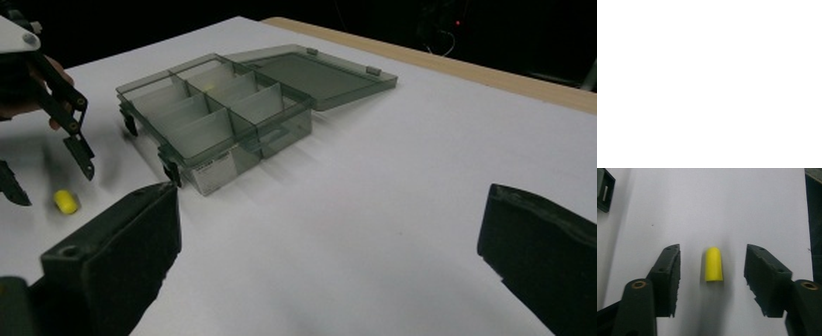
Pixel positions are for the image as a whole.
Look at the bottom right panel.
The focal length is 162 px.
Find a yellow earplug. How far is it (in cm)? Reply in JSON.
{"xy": [714, 265], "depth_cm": 11.4}
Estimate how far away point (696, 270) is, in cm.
12.4
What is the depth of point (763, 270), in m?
0.077
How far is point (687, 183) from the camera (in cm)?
13.7
